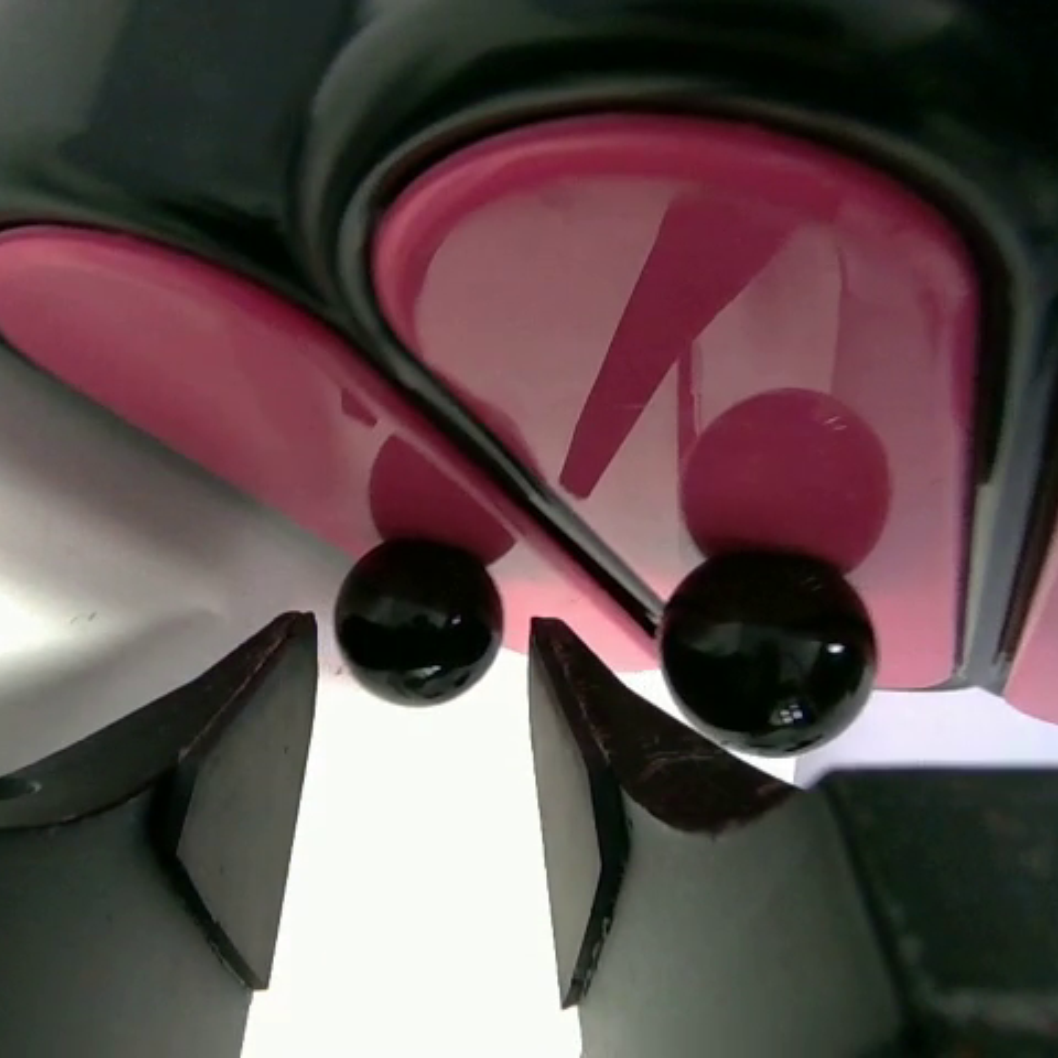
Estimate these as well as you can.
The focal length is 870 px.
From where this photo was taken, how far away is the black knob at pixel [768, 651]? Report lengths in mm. 114 mm
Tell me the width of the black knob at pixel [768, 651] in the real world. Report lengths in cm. 2.8 cm
